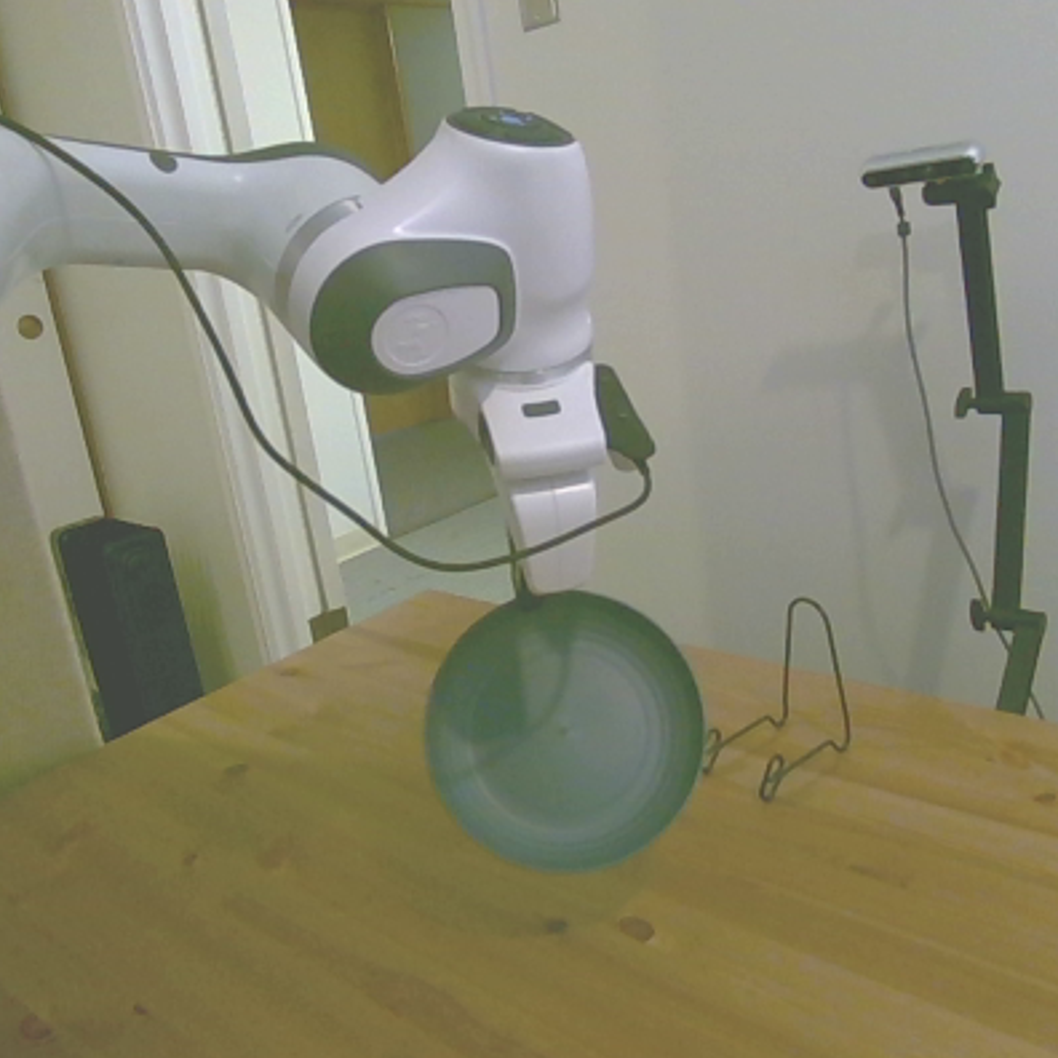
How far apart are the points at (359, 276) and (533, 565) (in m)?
0.196
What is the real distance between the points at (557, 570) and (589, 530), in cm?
3.1
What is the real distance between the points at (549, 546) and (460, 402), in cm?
10.4
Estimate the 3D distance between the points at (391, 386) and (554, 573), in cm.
15.1
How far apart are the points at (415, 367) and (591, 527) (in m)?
0.142
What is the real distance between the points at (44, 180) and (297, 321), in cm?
12.7
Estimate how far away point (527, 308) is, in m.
0.564
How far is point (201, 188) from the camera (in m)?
0.550
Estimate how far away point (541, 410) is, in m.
0.587
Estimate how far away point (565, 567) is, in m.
0.606
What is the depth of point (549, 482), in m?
0.587
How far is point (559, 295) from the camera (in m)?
0.567
